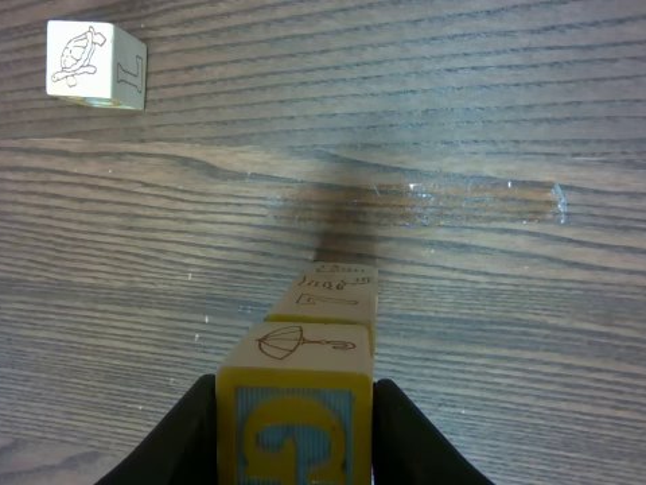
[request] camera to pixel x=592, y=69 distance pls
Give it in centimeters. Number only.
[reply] 18
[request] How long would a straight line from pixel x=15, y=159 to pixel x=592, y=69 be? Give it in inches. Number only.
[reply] 11
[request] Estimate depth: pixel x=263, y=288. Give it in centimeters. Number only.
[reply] 21
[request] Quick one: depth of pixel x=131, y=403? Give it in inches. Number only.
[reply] 9
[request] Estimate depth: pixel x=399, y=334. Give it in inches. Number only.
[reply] 8
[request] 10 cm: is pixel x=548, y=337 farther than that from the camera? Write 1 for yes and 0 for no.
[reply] 1
